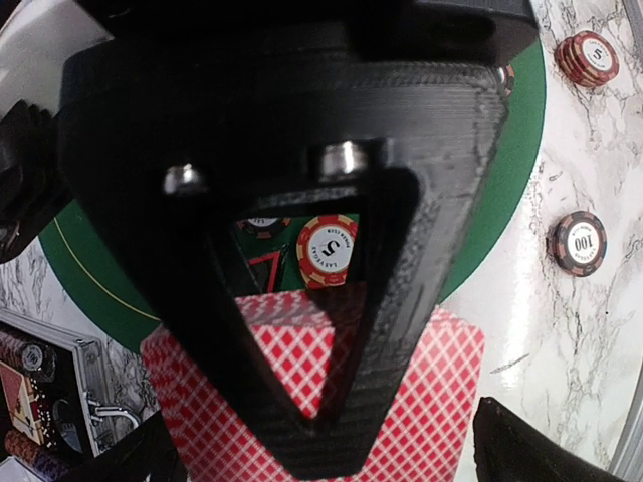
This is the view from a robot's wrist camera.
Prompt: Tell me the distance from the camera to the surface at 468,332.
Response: 6.5 cm

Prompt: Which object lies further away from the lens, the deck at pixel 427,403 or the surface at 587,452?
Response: the surface at 587,452

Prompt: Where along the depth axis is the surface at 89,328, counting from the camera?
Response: 24.2 cm

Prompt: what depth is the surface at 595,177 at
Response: 17.5 cm

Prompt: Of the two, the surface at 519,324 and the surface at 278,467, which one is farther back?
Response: the surface at 519,324

